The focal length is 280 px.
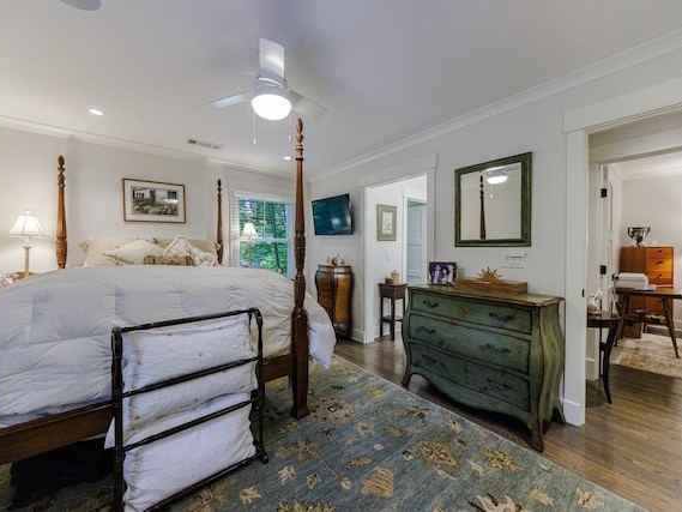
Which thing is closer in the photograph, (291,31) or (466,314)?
(291,31)

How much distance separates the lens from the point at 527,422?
188 cm

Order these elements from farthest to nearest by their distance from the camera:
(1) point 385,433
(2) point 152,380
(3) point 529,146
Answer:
(3) point 529,146
(1) point 385,433
(2) point 152,380

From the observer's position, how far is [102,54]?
1.81 m

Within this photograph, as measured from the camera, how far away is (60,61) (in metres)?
1.88

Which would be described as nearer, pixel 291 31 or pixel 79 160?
pixel 291 31

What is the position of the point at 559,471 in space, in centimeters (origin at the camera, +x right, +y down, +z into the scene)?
(123, 122, 162)

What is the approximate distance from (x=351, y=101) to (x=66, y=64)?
2046 millimetres

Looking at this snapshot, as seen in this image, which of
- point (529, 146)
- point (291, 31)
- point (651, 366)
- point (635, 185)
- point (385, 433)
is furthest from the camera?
point (635, 185)

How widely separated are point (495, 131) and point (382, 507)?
9.40ft

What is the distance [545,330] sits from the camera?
196 cm

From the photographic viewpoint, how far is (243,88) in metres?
2.24

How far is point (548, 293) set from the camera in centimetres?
226

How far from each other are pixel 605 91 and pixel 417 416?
8.67 ft

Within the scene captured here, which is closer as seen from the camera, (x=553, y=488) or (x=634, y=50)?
(x=553, y=488)

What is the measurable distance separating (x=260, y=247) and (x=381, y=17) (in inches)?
146

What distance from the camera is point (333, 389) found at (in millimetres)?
2578

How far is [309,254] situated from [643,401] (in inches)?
165

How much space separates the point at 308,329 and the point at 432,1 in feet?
6.85

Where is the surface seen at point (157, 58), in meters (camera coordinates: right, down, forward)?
(-1.22, -1.31, 1.86)

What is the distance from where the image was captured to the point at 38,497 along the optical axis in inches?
54.8

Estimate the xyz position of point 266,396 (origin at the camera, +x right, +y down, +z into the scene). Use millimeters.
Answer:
(-653, 1227, 2465)

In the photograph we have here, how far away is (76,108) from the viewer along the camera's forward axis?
254 cm
